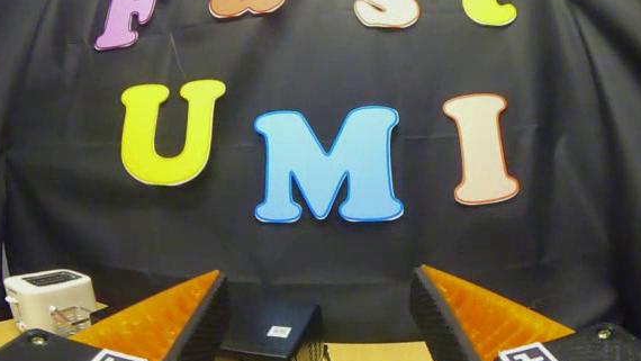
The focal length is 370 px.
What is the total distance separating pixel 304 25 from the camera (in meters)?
0.95

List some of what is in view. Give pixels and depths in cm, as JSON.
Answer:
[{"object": "toaster", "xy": [47, 297], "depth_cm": 56.9}]

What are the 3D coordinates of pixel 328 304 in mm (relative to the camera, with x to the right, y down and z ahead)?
(21, 342, 829)

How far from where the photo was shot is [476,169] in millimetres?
840

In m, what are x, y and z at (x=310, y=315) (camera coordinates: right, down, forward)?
(-0.015, 0.262, 0.576)

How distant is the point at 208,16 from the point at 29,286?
99.5cm

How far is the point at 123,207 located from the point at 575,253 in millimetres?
1225

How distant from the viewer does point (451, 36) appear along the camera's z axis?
91.4cm

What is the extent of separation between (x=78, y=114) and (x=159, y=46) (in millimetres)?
362

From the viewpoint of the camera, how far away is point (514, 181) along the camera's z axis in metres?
0.82

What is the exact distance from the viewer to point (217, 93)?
0.93m

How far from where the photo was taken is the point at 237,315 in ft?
1.83

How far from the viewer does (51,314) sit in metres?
0.56

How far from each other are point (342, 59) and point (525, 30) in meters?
0.60

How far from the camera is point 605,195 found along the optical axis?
2.453 feet
